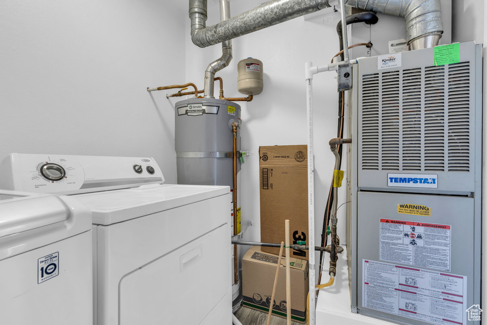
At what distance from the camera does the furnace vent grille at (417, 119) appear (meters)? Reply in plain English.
The depth is 1.03 meters.
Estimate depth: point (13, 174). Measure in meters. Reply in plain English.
Close to 1.02 meters.
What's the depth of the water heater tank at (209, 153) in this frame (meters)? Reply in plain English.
The water heater tank at (209, 153) sits about 1.68 meters away.
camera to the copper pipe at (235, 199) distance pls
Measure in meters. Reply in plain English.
Its depth is about 1.80 meters.
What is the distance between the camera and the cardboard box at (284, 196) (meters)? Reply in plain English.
That's 1.77 meters.
